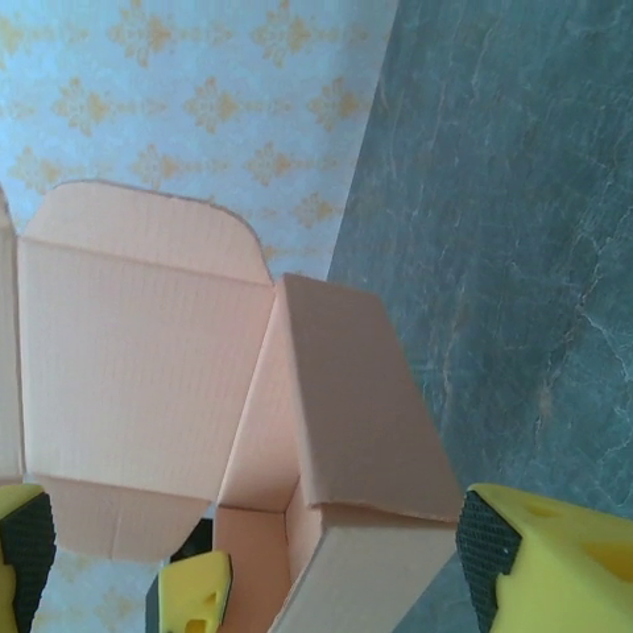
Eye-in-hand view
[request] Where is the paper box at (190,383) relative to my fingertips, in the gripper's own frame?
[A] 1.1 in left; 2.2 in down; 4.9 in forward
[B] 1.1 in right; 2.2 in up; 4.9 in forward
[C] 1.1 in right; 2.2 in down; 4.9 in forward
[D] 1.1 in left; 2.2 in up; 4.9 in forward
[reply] A
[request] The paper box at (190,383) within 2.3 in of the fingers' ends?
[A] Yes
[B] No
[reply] B
